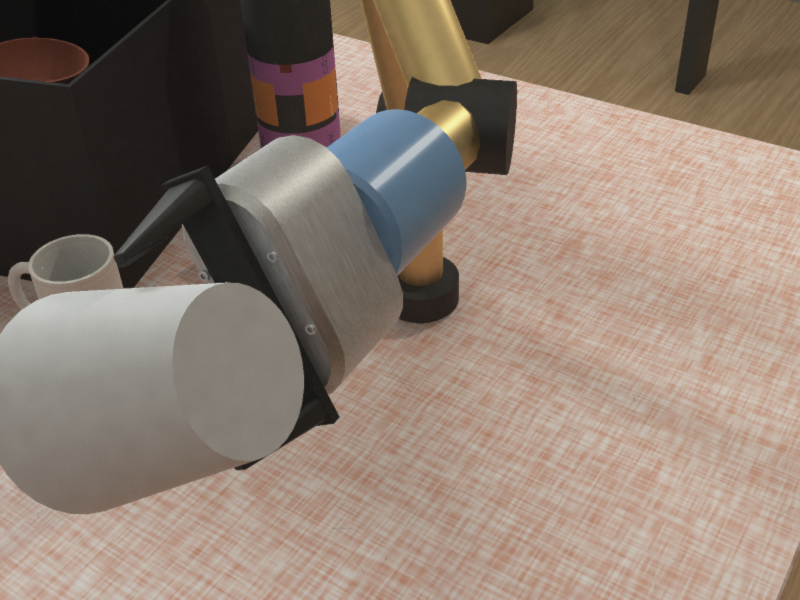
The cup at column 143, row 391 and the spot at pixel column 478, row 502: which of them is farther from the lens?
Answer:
The spot at pixel column 478, row 502.
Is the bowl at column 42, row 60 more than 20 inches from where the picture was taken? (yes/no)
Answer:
Yes.
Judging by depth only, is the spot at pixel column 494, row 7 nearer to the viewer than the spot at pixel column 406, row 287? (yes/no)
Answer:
No.
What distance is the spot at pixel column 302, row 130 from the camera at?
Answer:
39.7 inches.
